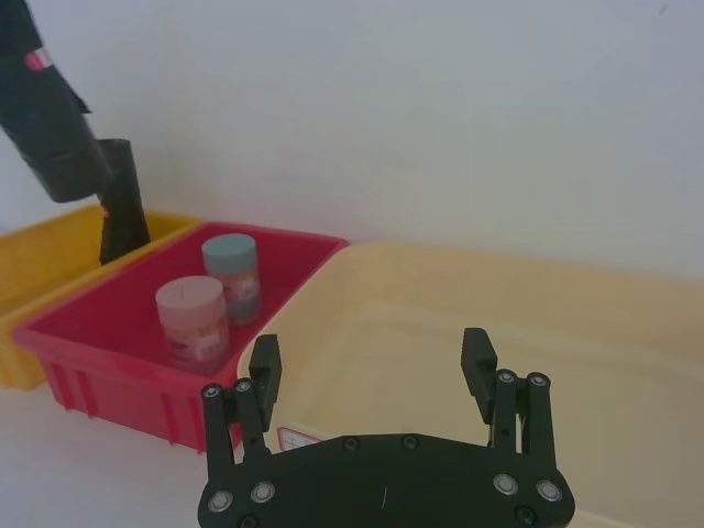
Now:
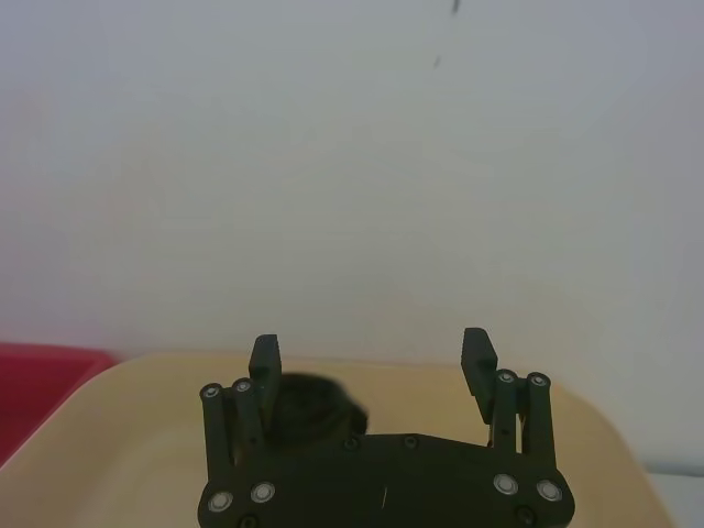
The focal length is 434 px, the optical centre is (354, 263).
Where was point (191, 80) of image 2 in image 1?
[462, 28]
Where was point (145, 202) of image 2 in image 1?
[401, 123]
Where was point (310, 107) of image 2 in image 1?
[550, 47]
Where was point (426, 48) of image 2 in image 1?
out of view
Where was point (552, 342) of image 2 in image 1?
out of view
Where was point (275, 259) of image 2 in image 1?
[493, 172]
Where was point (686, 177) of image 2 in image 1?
out of view
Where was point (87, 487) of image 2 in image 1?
[336, 327]
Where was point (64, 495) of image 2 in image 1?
[327, 324]
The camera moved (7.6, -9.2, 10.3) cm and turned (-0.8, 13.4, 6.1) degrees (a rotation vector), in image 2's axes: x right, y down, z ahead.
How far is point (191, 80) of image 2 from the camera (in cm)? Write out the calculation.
Match in image 1: (462, 28)
Lens distortion: small
Without the rotation = (462, 28) rotated by (0.8, -13.4, -6.1) degrees = (334, 21)
Parallax in x = 334 - 191 = 143 px
Pixels from centre = 334 - 354 = -20 px
Depth = (focal length · move right - pixels from centre · move ahead) / parallax = (434 · 7.6 - (-20) · 10.3) / 143 = (3298.4 - (-206)) / 143 = 3504.4 / 143 = 24.5 cm
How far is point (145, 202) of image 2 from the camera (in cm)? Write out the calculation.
Match in image 1: (401, 123)
Lens distortion: small
Without the rotation = (401, 123) rotated by (0.8, -13.4, -6.1) degrees = (283, 117)
Parallax in x = 283 - 145 = 138 px
Pixels from centre = 283 - 354 = -71 px
Depth = (focal length · move right - pixels from centre · move ahead) / parallax = (434 · 7.6 - (-71) · 10.3) / 138 = (3298.4 - (-731.3)) / 138 = 4029.7 / 138 = 29.2 cm
